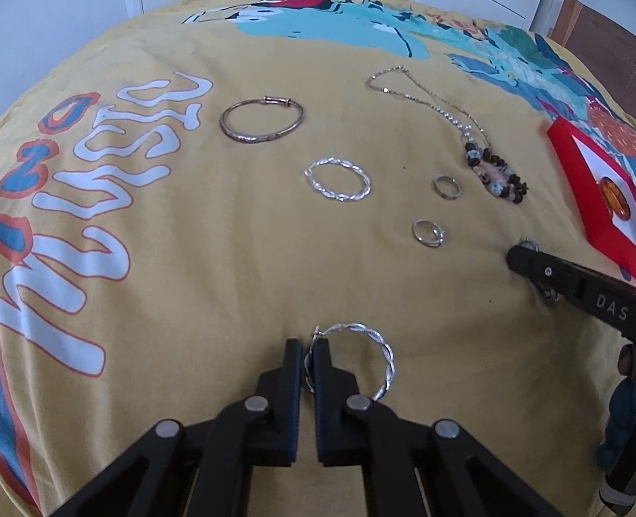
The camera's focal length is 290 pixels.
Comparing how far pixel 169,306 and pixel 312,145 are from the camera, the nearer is pixel 169,306.
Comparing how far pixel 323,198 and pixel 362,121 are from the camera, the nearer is pixel 323,198.
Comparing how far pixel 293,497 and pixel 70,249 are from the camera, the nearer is pixel 293,497.
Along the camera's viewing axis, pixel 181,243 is 0.137 metres out.
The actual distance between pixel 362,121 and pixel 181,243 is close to 0.170 metres.
